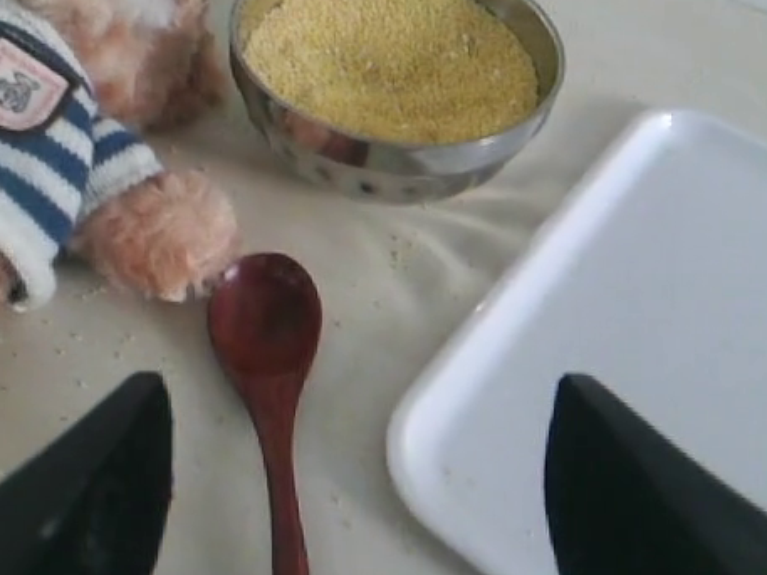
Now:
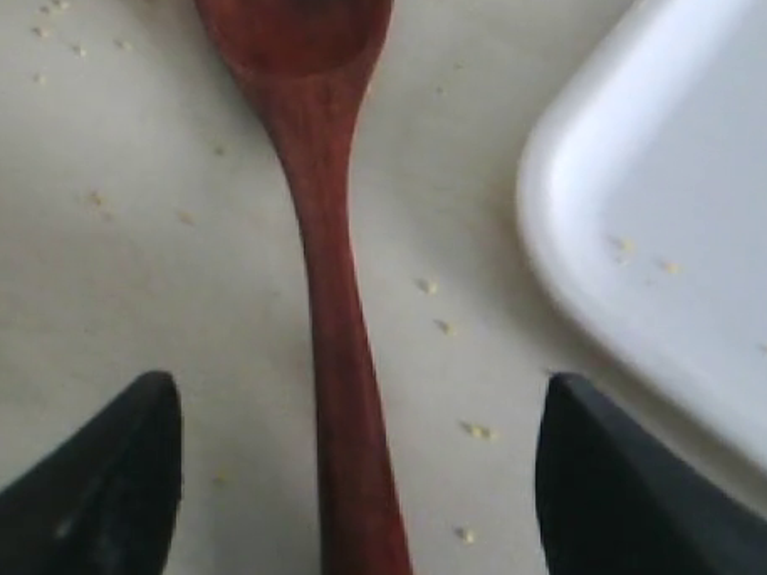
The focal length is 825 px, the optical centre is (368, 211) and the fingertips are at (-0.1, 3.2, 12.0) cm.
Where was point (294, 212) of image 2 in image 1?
[262, 456]
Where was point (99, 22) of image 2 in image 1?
[153, 350]
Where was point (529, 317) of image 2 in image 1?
[394, 518]
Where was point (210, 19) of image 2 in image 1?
[217, 346]
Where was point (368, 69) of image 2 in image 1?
[305, 372]
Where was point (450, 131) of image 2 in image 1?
[353, 407]
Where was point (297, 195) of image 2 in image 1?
[264, 447]
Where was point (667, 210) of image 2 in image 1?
[475, 451]
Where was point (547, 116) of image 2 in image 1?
[406, 395]
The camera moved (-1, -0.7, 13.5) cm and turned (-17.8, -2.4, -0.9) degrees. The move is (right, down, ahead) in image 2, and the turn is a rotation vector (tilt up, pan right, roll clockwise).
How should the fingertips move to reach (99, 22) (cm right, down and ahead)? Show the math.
Match in image 1: (153, 350)
Lens distortion: small
Without the rotation = (153, 350) rotated by (17.8, 2.4, 0.9) degrees = (190, 88)
Parallax in x = 190 − 99 = 91 px
Pixels from centre = 190 − 368 = -178 px
Depth = (focal length × move right − pixels from centre × move ahead) / parallax = (825 × (-1) − (-178) × 13.5) / 91 = (-825 − (-2403)) / 91 = 1578 / 91 = 17.3 cm
Right of the camera = (x − centre x) × depth / focal length = (99 − 368) × 17.3 / 825 = -5.6 cm
Down from the camera = (y − centre y) × depth / focal length = (22 − 211) × 17.3 / 825 = -4.0 cm
From the fingertips = (right, down, depth) − fingertips = (-5.6, -4.0, 17.3) − (-0.1, 3.2, 12.0) = (-5.5, -7.2, 5.3) cm
Between the fingers? no
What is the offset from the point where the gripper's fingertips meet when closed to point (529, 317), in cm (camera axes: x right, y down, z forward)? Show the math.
Match in image 1: (394, 518)
Lens distortion: small
Without the rotation = (394, 518) rotated by (17.8, 2.4, 0.9) degrees = (424, 250)
Parallax in x = 424 − 529 = -105 px
Pixels from centre = 424 − 368 = 56 px
Depth = (focal length × move right − pixels from centre × move ahead) / parallax = (825 × (-1) − 56 × 13.5) / (-105) = (-825 − 756) / (-105) = -1581 / (-105) = 15.1 cm
Right of the camera = (x − centre x) × depth / focal length = (529 − 368) × 15.1 / 825 = 2.9 cm
Down from the camera = (y − centre y) × depth / focal length = (317 − 211) × 15.1 / 825 = 1.9 cm
From the fingertips = (right, down, depth) − fingertips = (2.9, 1.9, 15.1) − (-0.1, 3.2, 12.0) = (3.0, -1.3, 3.1) cm
Between the fingers? no
